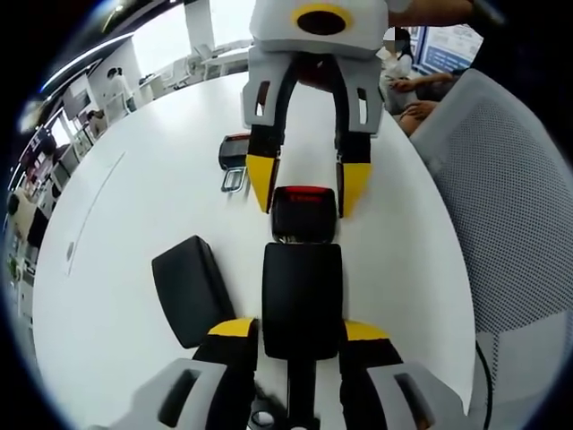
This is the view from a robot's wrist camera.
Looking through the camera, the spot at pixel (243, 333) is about 84 mm away.
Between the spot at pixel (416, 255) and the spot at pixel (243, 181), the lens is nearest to the spot at pixel (416, 255).
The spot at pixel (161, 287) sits 112 mm from the camera.
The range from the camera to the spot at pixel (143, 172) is 224 mm.
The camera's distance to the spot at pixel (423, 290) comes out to 132 mm.
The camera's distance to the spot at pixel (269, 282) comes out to 112 mm.
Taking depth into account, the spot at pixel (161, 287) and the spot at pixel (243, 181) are 129 mm apart.
